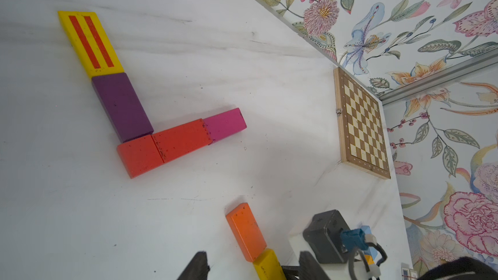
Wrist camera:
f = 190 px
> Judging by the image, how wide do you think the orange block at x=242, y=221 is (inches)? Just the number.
1.2
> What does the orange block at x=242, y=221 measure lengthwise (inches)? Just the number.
2.5
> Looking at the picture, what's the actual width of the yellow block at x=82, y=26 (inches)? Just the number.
1.2
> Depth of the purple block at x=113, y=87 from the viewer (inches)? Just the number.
7.1
